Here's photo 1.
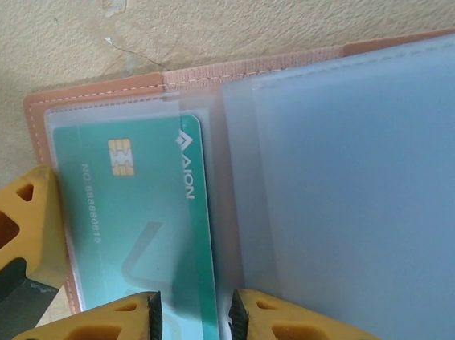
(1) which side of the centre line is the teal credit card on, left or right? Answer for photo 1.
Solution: left
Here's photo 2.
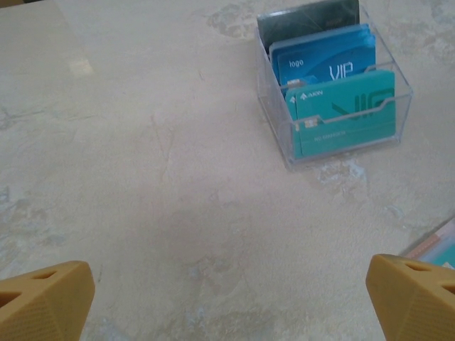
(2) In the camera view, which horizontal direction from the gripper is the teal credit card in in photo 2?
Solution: right
